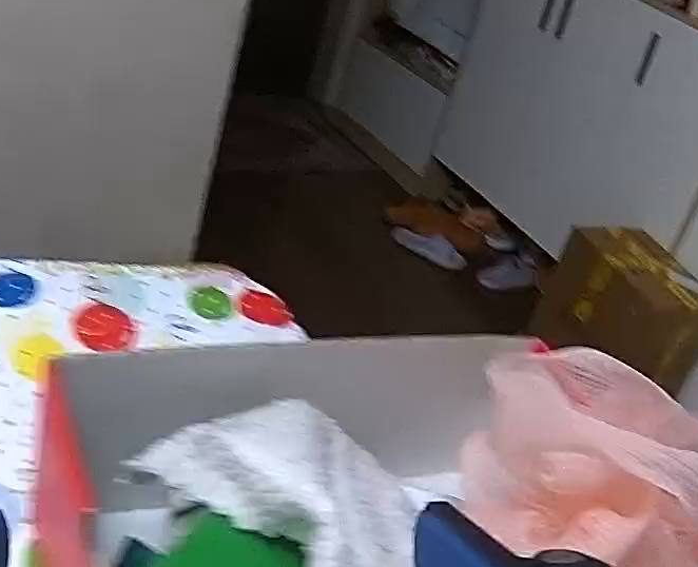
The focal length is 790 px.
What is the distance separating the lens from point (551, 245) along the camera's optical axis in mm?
2274

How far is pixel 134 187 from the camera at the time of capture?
1335 millimetres

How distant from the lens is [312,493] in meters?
0.310

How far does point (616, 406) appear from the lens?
343mm

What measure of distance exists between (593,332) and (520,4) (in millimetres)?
1078

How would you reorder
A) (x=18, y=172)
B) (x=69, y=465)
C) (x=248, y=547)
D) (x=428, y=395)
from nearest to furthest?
(x=69, y=465)
(x=248, y=547)
(x=428, y=395)
(x=18, y=172)

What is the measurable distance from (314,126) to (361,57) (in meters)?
0.333

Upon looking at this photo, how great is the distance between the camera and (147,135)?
1.289m

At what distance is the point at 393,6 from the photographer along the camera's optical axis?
2933 millimetres

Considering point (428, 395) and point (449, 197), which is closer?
point (428, 395)

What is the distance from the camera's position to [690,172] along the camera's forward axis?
185.4 centimetres

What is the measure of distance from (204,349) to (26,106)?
95.9 centimetres

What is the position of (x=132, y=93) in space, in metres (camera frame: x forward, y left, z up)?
(1.235, 0.346, 0.315)

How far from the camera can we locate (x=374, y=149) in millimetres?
2971

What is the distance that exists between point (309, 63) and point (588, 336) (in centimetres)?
183.1

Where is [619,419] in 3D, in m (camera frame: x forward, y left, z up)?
(0.341, -0.124, -0.060)

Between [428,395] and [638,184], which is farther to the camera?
[638,184]
